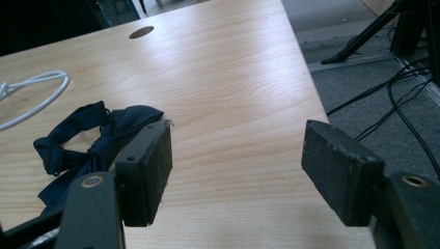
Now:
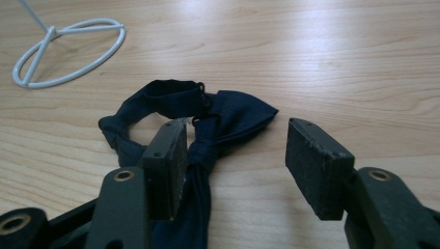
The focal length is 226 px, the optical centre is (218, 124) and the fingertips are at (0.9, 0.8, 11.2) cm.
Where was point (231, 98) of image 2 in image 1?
[131, 109]
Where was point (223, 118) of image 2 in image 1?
[118, 122]
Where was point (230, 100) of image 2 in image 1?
[130, 110]
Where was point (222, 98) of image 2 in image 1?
[125, 110]
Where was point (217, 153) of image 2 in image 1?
[115, 145]
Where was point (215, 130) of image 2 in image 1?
[111, 130]
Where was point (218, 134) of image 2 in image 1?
[114, 133]
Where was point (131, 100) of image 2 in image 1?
[61, 124]
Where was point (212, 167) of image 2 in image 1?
[113, 156]
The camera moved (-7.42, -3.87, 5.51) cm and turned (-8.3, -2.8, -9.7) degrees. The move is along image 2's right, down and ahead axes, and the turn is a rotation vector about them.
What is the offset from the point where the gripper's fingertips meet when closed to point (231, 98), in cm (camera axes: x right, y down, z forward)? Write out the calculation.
Match in image 1: (131, 109)
Lens distortion: small
With the camera's turn undone = (131, 109) rotated by (8.3, 2.8, 9.7) degrees = (148, 62)
Parallax in x = 148 - 231 = -83 px
Pixels from centre = 148 - 218 = -70 px
Depth = (focal length · move right - pixels from centre · move ahead) / parallax = (226 · (-7.42) - (-70) · 5.51) / (-83) = (-1676.92 - (-385.7)) / (-83) = -1291.22 / (-83) = 15.6 cm
Right of the camera = (x - centre x) · depth / focal length = (231 - 218) · 15.6 / 226 = 0.9 cm
Down from the camera = (y - centre y) · depth / focal length = (98 - 124) · 15.6 / 226 = -1.8 cm
From the fingertips = (right, down, depth) - fingertips = (0.9, -1.8, 15.6) - (0.9, 0.8, 11.2) = (0.0, -2.6, 4.4) cm
If I closed now, would that point be between the fingertips? no
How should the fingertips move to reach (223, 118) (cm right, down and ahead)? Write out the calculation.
Match in image 1: (118, 122)
Lens distortion: small
With the camera's turn undone = (118, 122) rotated by (8.3, 2.8, 9.7) degrees = (134, 74)
Parallax in x = 134 - 223 = -89 px
Pixels from centre = 134 - 218 = -84 px
Depth = (focal length · move right - pixels from centre · move ahead) / parallax = (226 · (-7.42) - (-84) · 5.51) / (-89) = (-1676.92 - (-462.84)) / (-89) = -1214.08 / (-89) = 13.6 cm
Right of the camera = (x - centre x) · depth / focal length = (223 - 218) · 13.6 / 226 = 0.3 cm
Down from the camera = (y - centre y) · depth / focal length = (118 - 124) · 13.6 / 226 = -0.4 cm
From the fingertips = (right, down, depth) - fingertips = (0.3, -0.4, 13.6) - (0.9, 0.8, 11.2) = (-0.6, -1.2, 2.4) cm
If I closed now, would that point be between the fingertips? no
